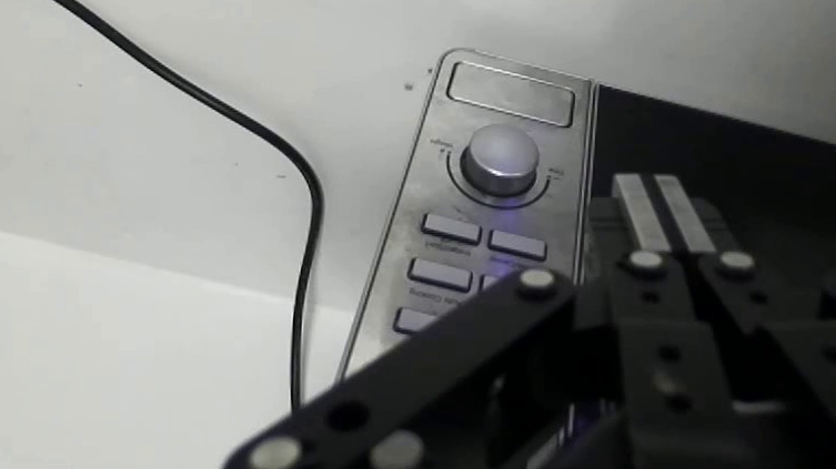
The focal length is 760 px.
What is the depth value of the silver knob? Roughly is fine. About 32 cm
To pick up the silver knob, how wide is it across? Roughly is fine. About 3 cm
